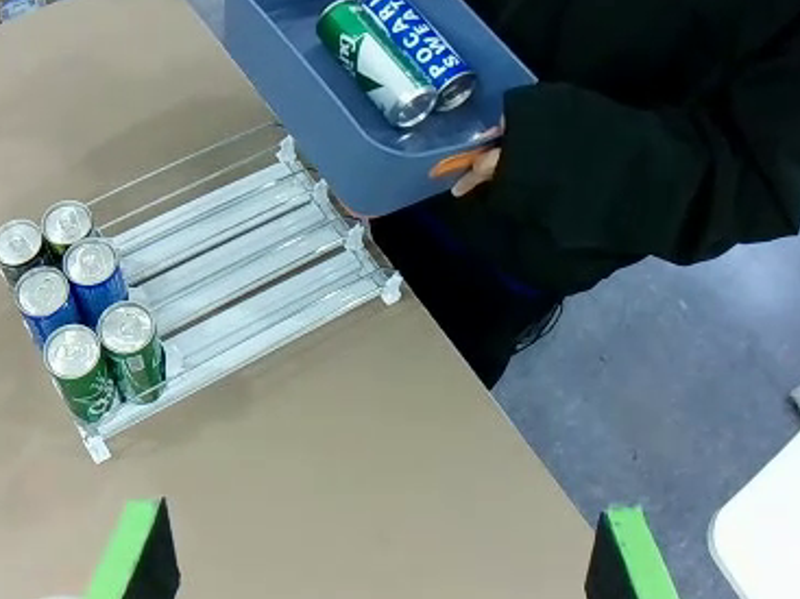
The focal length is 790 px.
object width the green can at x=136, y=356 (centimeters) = 5
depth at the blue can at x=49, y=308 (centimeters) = 67
